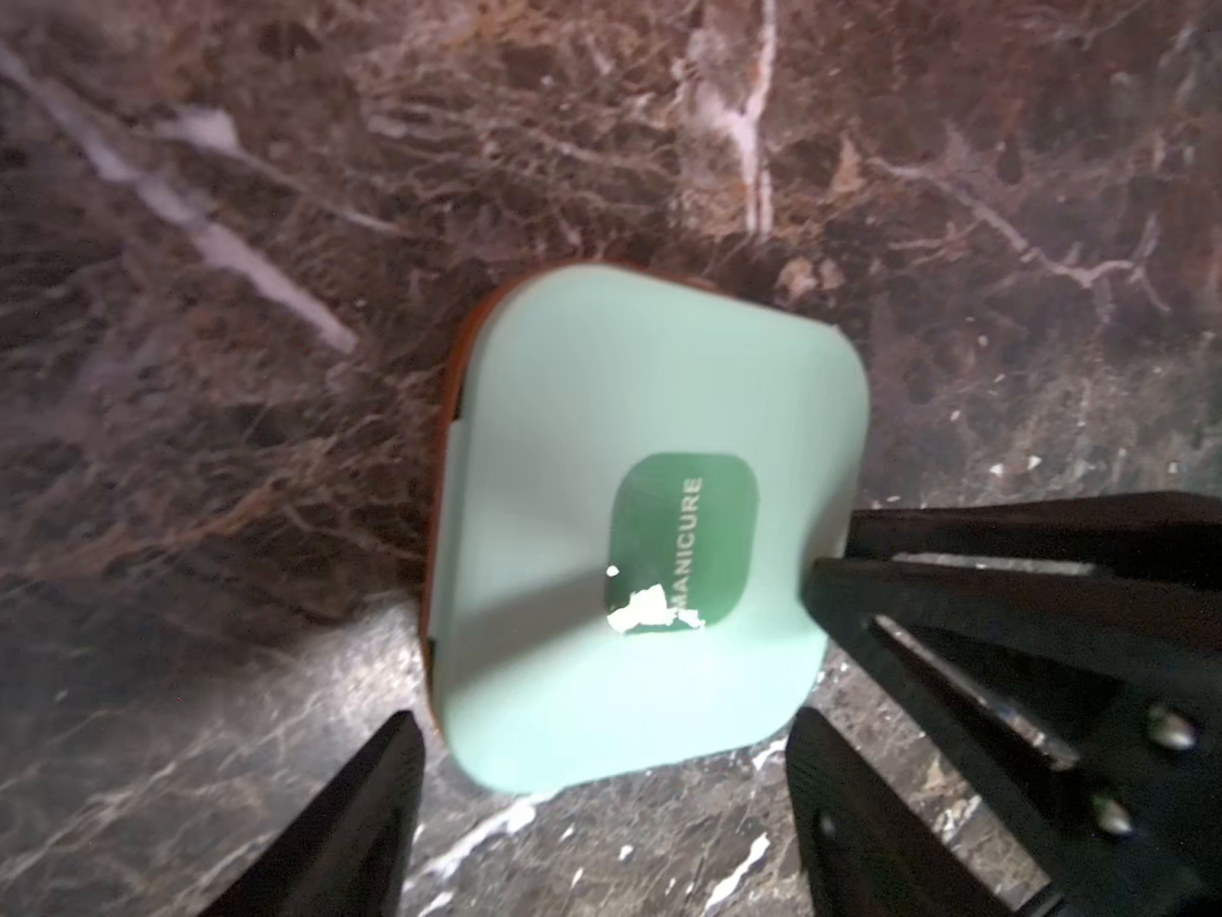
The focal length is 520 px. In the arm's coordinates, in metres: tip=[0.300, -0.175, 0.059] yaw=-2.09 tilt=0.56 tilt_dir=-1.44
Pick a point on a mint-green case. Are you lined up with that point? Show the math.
Mint-green case: pixel (580, 413)
Where the gripper would land: (565, 683)
Gap right in the picture ~ 0.003 m
Gap up in the picture ~ 0.055 m
Picture right, in the arm's axes = (cos(yaw), sin(yaw)) = (cos(-2.09), sin(-2.09)) = (-0.496, -0.868)
Picture up, in the arm's axes = (-sin(yaw), cos(yaw)) = (0.868, -0.496)
Move = gap right * picture right + gap up * picture up = 0.003 * (-0.496, -0.868) + 0.055 * (0.868, -0.496) = (0.046, -0.030) m
Goal = tip + move = (0.300, -0.175) + (0.046, -0.030) = (0.346, -0.205) m
Length of the move = sqrt(0.046**2 + (-0.030)**2) = 0.055 m
Lined up (within 0.02 m)? 0.055 >= 0.02, so no
